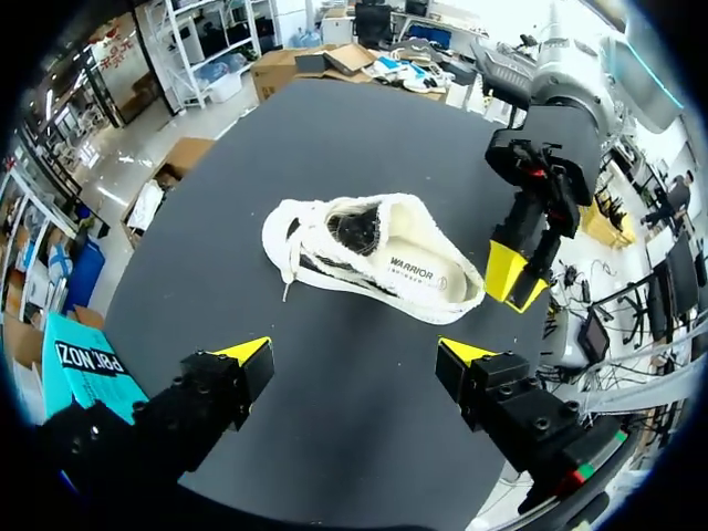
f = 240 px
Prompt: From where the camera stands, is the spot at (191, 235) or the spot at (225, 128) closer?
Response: The spot at (191, 235)

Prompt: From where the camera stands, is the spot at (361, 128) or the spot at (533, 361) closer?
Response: The spot at (533, 361)

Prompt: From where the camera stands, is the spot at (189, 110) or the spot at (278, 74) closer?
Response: The spot at (278, 74)

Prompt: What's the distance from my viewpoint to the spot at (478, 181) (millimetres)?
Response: Approx. 353 millimeters

